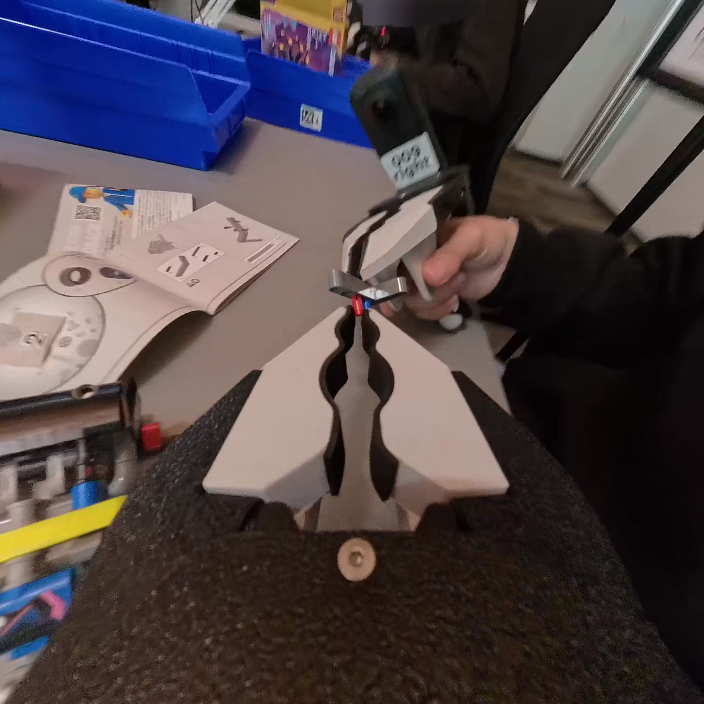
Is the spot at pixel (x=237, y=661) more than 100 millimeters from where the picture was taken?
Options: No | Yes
No
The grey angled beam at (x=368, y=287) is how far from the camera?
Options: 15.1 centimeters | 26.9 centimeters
15.1 centimeters
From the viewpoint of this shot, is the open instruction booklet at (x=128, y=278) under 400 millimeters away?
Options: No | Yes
Yes
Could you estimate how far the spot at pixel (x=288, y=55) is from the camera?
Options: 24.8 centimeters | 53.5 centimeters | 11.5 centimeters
53.5 centimeters
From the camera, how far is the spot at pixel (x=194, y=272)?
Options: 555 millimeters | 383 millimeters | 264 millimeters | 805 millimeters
264 millimeters
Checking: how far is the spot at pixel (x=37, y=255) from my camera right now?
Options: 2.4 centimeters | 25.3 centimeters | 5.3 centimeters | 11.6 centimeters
25.3 centimeters
